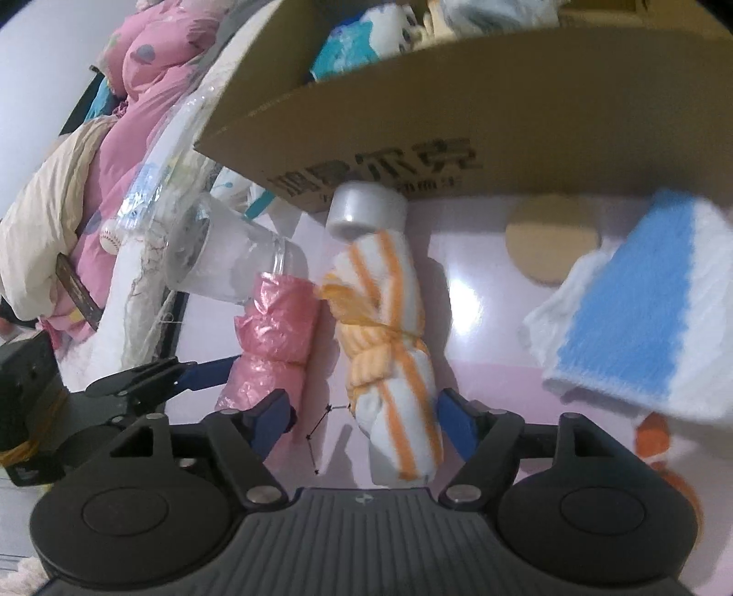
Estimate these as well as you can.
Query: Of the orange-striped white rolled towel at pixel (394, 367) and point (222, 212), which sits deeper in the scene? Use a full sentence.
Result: Of the pair the orange-striped white rolled towel at pixel (394, 367) and point (222, 212), the one farther out is point (222, 212).
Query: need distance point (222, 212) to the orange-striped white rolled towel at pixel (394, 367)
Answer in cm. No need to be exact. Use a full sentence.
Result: The real-world distance between point (222, 212) and the orange-striped white rolled towel at pixel (394, 367) is approximately 16 cm.
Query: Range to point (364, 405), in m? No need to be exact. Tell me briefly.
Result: Point (364, 405) has a depth from the camera of 0.16 m.
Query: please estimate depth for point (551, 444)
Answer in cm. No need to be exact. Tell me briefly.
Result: Along the camera's viewing axis, point (551, 444) is 8 cm out.
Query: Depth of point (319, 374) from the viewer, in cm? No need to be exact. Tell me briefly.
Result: Point (319, 374) is at a depth of 23 cm.
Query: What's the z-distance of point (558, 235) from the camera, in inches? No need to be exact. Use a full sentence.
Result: From the viewpoint of this photo, point (558, 235) is 6 in away.
